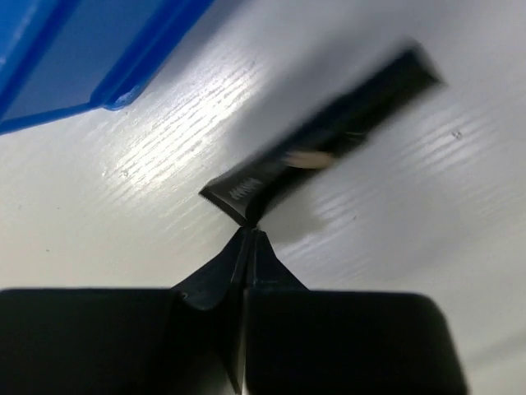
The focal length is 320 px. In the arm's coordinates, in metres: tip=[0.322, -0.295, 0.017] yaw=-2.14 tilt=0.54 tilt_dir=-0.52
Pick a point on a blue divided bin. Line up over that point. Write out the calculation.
Blue divided bin: pixel (76, 57)
Going straight down, the gripper lands at: (250, 234)
Error right in the picture ~ -0.033 m
Error up in the picture ~ 0.072 m
Picture right, in the arm's axes = (cos(yaw), sin(yaw)) = (cos(-2.14), sin(-2.14)) = (-0.539, -0.842)
Picture up, in the arm's axes = (-sin(yaw), cos(yaw)) = (0.842, -0.539)
Move = error right * picture right + error up * picture up = -0.033 * (-0.539, -0.842) + 0.072 * (0.842, -0.539) = (0.078, -0.011) m
Target = tip + move = (0.322, -0.295) + (0.078, -0.011) = (0.400, -0.306) m
Length of the move = sqrt(0.078**2 + (-0.011)**2) = 0.079 m
Lined up already (within 0.02 m)? 0.079 >= 0.02, so no
